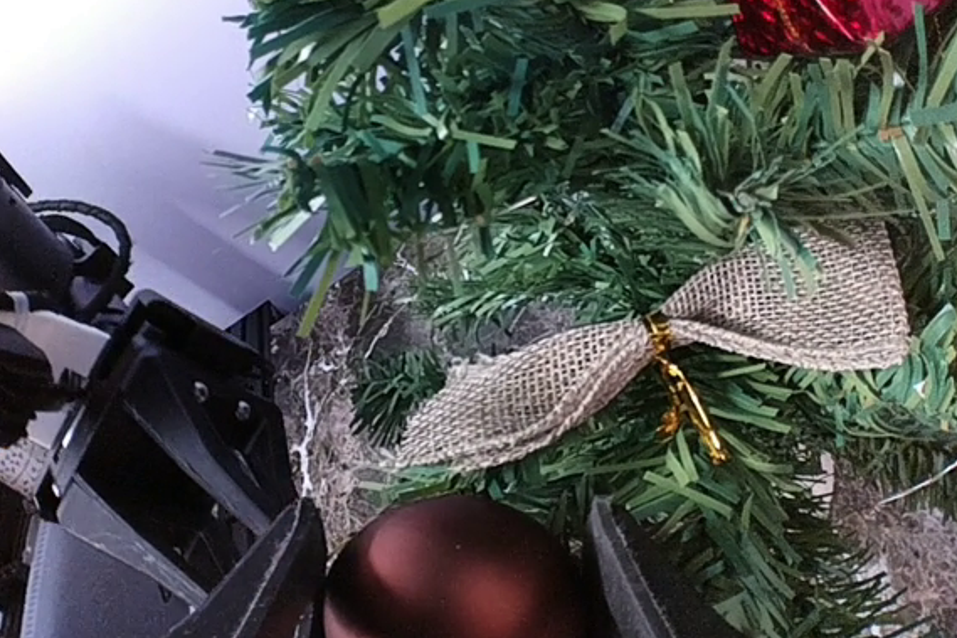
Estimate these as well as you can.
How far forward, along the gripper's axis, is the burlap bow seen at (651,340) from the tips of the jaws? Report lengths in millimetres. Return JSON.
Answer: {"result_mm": 29}
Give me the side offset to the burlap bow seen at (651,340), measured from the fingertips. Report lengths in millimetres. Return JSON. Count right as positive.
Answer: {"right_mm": 39}
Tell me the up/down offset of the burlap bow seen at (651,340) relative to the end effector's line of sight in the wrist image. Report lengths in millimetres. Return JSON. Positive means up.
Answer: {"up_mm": 22}
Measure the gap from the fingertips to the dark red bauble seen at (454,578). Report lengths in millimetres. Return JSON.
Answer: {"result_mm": 20}
